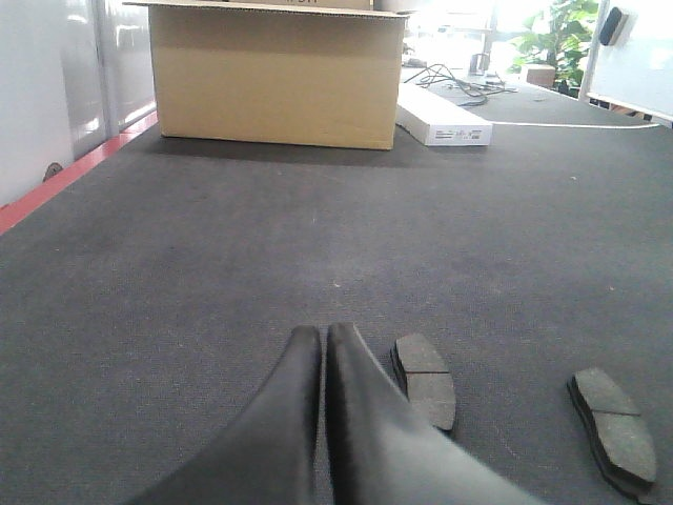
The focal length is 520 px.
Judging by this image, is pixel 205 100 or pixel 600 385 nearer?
pixel 600 385

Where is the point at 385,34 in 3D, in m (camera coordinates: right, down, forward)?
(0.108, -0.347, 0.927)

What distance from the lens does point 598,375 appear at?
0.385 meters

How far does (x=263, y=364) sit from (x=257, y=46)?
69.9cm

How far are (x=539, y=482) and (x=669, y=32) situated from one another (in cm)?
151.7

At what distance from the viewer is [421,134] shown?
109.8 centimetres

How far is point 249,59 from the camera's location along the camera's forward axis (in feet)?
3.119

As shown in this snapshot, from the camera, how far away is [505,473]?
0.314m

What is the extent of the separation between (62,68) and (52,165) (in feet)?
0.555

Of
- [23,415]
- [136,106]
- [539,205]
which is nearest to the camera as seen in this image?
[23,415]

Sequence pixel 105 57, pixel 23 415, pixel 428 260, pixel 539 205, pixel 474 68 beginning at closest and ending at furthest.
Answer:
pixel 23 415, pixel 428 260, pixel 539 205, pixel 105 57, pixel 474 68

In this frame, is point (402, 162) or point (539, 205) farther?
point (402, 162)

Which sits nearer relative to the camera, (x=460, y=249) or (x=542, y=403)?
(x=542, y=403)

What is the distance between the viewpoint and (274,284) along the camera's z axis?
51.0cm

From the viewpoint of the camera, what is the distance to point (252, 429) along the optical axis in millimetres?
78

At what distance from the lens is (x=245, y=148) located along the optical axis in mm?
981

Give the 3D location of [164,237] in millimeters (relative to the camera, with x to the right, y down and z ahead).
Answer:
(-184, 9, 600)

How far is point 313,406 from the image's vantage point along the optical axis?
0.306ft

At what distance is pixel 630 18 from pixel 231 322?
1668 mm

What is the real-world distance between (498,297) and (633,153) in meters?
0.797

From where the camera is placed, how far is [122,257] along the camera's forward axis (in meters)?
0.549

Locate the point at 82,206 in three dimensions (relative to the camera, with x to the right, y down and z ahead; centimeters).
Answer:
(-31.2, -3.0, 67.6)

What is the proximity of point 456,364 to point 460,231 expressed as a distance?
0.276m
